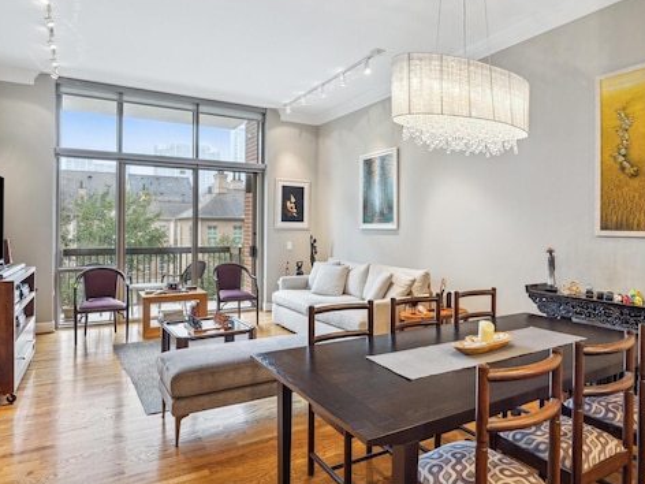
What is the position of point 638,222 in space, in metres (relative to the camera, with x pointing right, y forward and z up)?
(2.26, 3.18, 0.14)

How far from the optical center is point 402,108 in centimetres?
259

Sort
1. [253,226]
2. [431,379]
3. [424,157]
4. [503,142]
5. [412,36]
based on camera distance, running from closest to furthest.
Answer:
[431,379] → [503,142] → [412,36] → [424,157] → [253,226]

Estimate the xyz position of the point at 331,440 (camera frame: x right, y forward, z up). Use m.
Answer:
(0.06, 2.96, -1.28)

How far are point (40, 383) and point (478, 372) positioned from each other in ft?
12.9

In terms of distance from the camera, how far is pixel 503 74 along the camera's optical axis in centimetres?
267

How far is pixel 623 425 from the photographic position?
6.16 feet

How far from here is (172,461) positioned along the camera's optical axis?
2.69 meters

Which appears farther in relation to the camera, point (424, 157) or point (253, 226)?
point (253, 226)

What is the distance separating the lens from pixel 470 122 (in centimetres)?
264

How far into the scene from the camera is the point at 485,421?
1.39 meters

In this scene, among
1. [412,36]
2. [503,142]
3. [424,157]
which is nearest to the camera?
[503,142]

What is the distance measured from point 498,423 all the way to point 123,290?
18.8 ft

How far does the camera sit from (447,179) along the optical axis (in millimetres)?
4895

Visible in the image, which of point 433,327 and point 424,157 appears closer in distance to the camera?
point 433,327

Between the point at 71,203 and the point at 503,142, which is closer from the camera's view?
the point at 503,142

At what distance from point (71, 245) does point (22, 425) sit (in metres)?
3.28

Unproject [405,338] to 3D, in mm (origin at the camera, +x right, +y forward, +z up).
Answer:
(478, 2615, -552)

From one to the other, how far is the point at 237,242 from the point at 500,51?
177 inches

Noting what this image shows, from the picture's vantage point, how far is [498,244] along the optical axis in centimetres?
429

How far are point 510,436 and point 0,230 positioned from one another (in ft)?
15.9

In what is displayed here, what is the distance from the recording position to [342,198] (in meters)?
6.79

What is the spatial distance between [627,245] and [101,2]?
4545mm
